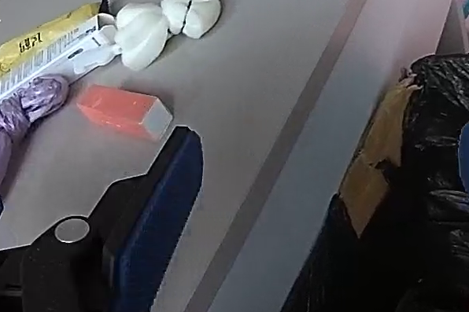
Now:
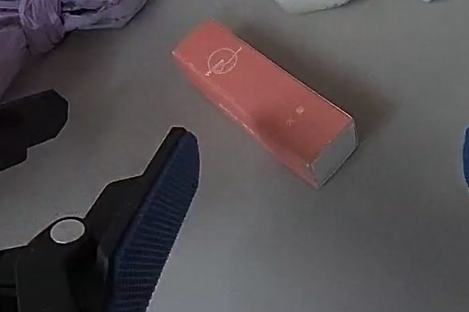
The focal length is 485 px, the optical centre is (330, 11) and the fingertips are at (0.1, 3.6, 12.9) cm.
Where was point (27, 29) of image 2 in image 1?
[8, 130]
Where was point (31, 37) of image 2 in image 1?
[12, 133]
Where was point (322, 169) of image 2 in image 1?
[156, 130]
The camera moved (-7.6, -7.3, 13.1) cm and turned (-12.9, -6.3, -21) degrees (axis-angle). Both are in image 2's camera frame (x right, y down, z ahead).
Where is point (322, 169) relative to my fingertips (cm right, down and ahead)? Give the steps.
Match in image 1: (156, 130)
Lens distortion: noticeable, but triangulation still works here
Corrected for the turn = (156, 130) rotated by (12.9, 6.3, 21) degrees = (205, -38)
Disparity in y = -38 − 169 = -207 px
Pixels from centre = -38 − 11 = -49 px
Depth = (focal length × move down − pixels from centre × move ahead) / disparity = (485 × (-7.3) − (-49) × 13.1) / (-207) = (-3540.5 − (-641.9)) / (-207) = -2898.6 / (-207) = 14.0 cm
Right of the camera ≈ -0.3 cm
Down from the camera ≈ 4.8 cm
Offset = (right, down, depth) − fingertips = (-0.3, 4.8, 14.0) − (0.1, 3.6, 12.9) = (-0.4, 1.2, 1.1) cm
Between the fingers? maybe
